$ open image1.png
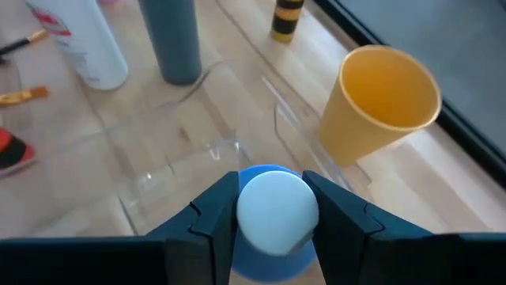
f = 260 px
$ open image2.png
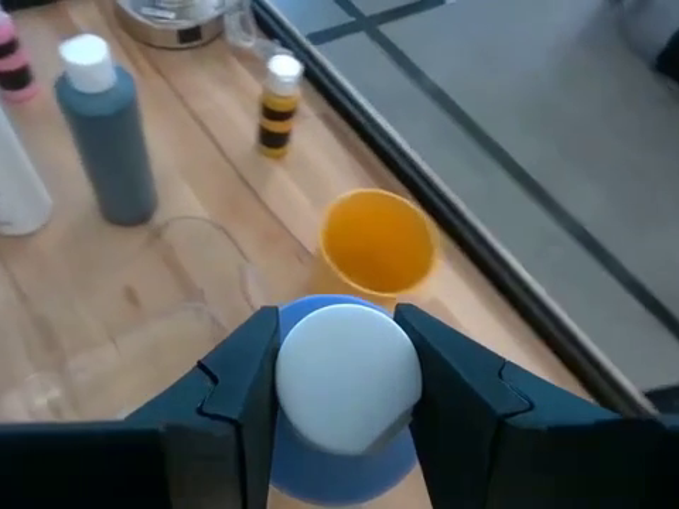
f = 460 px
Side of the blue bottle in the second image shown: left.
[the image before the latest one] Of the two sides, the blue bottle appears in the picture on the left.
